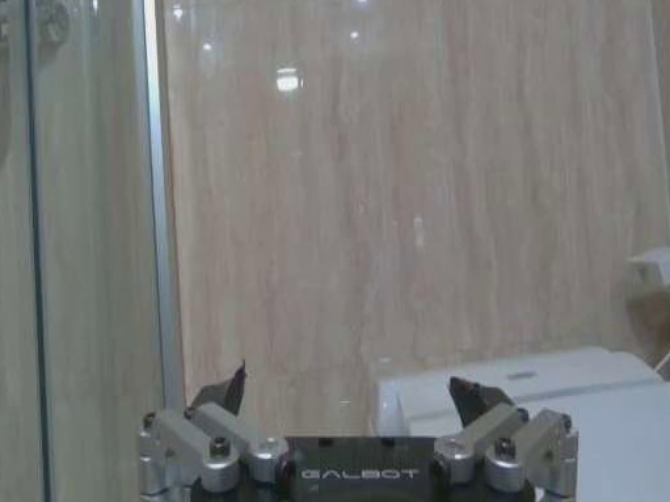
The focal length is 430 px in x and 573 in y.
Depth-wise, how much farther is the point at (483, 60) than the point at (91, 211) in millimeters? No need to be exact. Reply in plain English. By about 330 mm.
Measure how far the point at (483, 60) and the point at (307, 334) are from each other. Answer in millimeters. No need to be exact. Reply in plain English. That's roughly 577 mm.
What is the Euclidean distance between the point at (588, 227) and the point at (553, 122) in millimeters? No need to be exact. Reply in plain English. approx 182 mm
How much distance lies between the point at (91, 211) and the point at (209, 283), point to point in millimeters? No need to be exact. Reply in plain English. It's about 266 mm.
